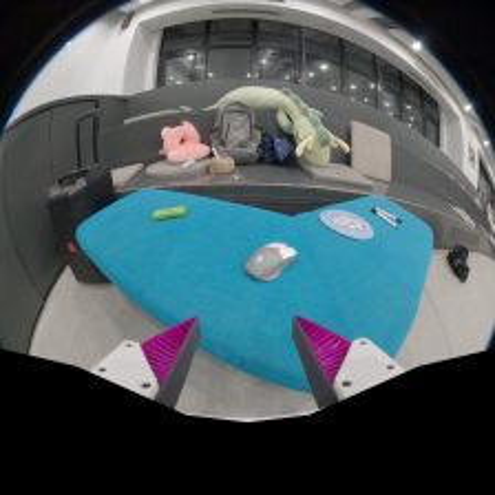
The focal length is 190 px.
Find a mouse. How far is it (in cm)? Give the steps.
Position in the image: (268, 261)
Edge pixels: (259, 250), (282, 271)
Size in pixels = sqrt((282 - 259)^2 + (271 - 250)^2) = 31 px
Physical size: about 6.3 cm
Distance = focal length * physical size / size in pixels = 190 * 6.3 / 31 = 38.6 cm
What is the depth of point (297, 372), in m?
0.231
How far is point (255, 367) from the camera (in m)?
0.252
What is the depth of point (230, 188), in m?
0.881
